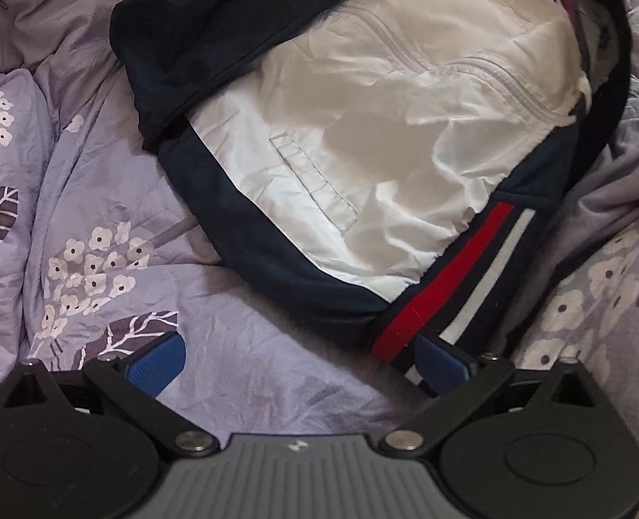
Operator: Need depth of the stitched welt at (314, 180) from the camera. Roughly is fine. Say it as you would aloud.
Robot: Ten inches
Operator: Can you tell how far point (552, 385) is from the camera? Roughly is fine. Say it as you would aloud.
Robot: Three inches
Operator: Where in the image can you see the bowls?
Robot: No bowls in this image
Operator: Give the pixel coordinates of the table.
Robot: Table not found
